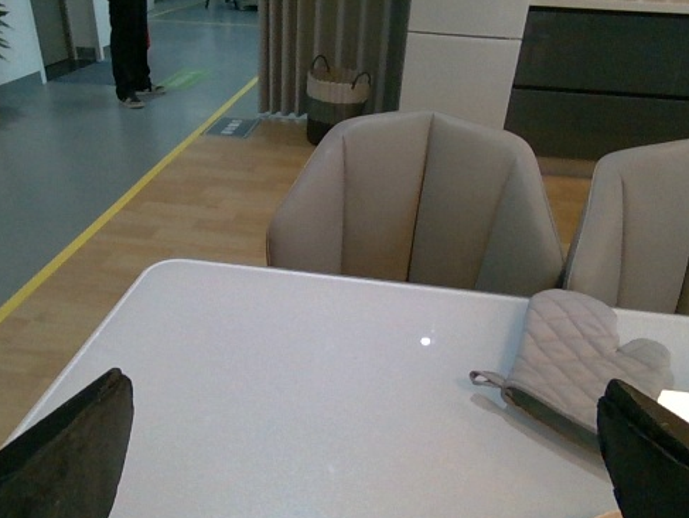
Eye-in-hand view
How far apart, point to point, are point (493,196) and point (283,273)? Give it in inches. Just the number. 13.6
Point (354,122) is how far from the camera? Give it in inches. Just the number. 34.6
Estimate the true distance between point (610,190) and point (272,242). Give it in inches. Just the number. 20.7
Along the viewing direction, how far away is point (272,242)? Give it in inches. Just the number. 34.9
